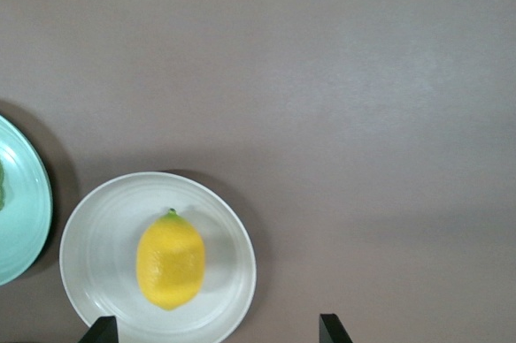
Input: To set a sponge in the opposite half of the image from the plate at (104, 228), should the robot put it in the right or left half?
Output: right
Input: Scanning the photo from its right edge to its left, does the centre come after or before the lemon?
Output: before
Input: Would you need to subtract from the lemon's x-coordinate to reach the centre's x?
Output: no
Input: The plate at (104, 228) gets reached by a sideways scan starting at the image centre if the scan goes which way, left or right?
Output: left
